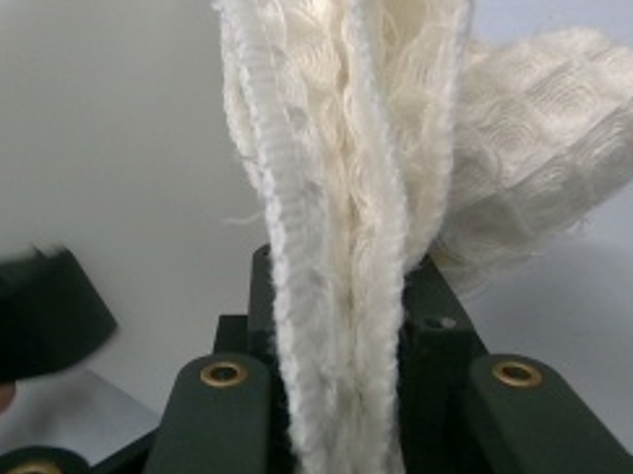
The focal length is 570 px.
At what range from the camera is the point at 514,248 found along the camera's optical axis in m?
0.116

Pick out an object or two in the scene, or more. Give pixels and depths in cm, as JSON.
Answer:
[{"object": "cloth", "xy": [352, 204], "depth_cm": 8.1}]

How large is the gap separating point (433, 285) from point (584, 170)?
0.039 m

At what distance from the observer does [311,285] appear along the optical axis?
7.5cm

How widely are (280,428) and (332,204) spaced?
0.103ft

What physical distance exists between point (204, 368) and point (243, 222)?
7.9 cm

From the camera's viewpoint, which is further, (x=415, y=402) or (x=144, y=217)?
(x=144, y=217)

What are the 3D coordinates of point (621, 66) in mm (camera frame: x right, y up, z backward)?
(57, 32, -109)

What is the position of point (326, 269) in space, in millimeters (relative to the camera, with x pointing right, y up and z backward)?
(1, -4, -77)

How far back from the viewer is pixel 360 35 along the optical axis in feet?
0.263

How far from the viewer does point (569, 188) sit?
10.7 cm

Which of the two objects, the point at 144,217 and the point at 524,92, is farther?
the point at 144,217

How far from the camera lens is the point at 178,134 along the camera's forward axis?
0.131 m

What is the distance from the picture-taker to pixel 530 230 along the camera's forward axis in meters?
0.112

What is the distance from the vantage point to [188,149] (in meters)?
0.130

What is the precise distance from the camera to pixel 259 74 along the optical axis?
0.260 ft

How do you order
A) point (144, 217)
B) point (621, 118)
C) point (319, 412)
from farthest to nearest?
point (144, 217), point (621, 118), point (319, 412)

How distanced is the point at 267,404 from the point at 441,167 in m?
0.043
